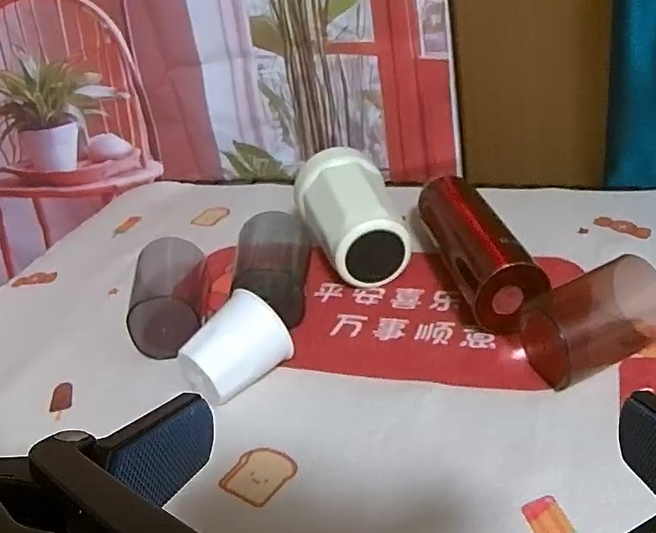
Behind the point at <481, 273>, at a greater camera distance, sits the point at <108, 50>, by forty-nine centimetres.
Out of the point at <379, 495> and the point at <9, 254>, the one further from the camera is the point at <9, 254>.
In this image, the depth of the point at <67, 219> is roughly one hundred fourteen centimetres.
